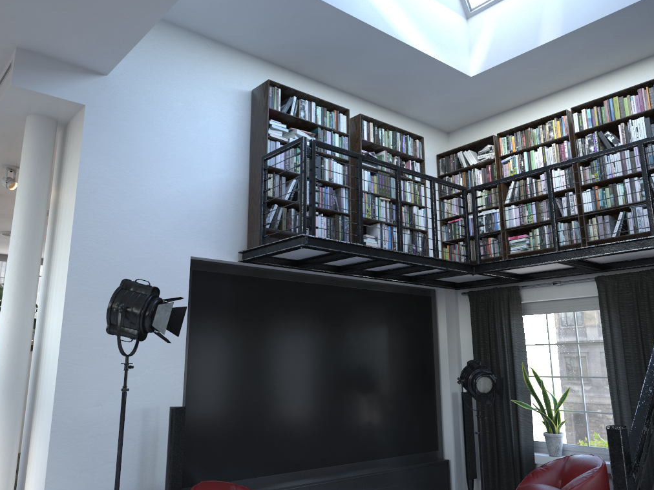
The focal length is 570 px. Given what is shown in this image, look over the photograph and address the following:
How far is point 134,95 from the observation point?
4.76m

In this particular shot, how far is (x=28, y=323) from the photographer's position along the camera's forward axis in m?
4.38

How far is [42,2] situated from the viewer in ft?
12.1

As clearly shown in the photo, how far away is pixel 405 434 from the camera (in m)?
6.35

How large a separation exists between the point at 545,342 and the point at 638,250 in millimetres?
1947

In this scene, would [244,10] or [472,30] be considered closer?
[244,10]

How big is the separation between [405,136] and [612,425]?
5.32m

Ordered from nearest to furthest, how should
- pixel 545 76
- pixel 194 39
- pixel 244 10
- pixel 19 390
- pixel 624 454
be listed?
pixel 624 454, pixel 19 390, pixel 244 10, pixel 194 39, pixel 545 76

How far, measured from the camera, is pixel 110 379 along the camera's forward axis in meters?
4.29

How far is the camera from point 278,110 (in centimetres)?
544

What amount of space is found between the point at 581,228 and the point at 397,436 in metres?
2.91

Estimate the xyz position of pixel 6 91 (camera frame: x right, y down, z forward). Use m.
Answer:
(-2.41, -1.15, 4.26)

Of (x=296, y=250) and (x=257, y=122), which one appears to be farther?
(x=257, y=122)

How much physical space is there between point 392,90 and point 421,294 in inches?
95.1

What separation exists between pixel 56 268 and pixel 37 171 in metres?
0.81

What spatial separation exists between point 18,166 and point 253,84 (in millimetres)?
2602

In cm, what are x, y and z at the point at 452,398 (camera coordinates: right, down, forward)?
(147, 179, 677)

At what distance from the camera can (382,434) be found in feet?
20.1

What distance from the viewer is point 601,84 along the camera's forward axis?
6051 mm

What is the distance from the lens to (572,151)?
5932 mm

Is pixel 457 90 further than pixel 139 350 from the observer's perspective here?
Yes

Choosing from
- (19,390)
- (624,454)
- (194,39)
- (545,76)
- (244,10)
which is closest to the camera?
(624,454)

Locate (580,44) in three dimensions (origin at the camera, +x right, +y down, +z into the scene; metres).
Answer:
(2.45, -1.94, 5.47)
